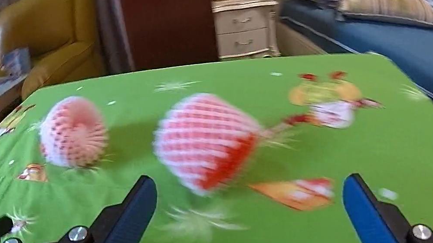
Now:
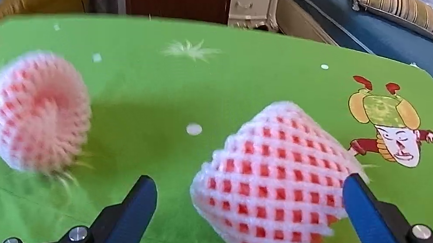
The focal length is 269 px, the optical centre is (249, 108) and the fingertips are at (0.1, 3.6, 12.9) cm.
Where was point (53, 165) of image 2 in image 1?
[86, 158]
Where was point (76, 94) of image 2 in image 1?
[96, 117]
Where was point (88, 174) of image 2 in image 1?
[109, 165]
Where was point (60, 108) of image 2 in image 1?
[88, 126]
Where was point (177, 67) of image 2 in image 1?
[165, 97]
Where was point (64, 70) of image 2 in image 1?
[87, 104]
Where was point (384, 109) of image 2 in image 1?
[321, 92]
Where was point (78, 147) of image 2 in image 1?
[102, 148]
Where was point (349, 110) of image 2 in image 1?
[286, 98]
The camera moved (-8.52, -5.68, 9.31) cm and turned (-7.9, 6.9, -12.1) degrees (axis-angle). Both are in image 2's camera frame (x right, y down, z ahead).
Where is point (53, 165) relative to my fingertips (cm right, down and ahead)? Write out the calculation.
Same point in image 1: (86, 158)
Lens distortion: too large to triangulate
Depth ≈ 13.6 cm
Right of the camera ≈ -12.6 cm
Down from the camera ≈ 3.6 cm
From the fingertips = (right, down, depth) - fingertips = (-12.6, 3.6, 13.6) - (0.1, 3.6, 12.9) = (-12.7, 0.0, 0.7) cm
Between the fingers? no
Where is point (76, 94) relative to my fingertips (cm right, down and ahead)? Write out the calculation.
Same point in image 1: (96, 117)
Lens distortion: significant, but it mostly cancels in the depth
Corrected for the turn = (96, 117) rotated by (7.9, -6.9, 12.1) degrees = (53, 40)
Shift in y = 40 - 94 = -54 px
Pixels from centre = 40 - 108 = -68 px
Depth = (focal length * move down - pixels from centre * move ahead) / shift = (269 * (-5.68) - (-68) * 9.31) / (-54) = (-1527.92 - (-633.08)) / (-54) = -894.84 / (-54) = 16.6 cm
Right of the camera ≈ -12.6 cm
Down from the camera ≈ -1.1 cm
From the fingertips = (right, down, depth) - fingertips = (-12.6, -1.1, 16.6) - (0.1, 3.6, 12.9) = (-12.7, -4.7, 3.7) cm
Between the fingers? no
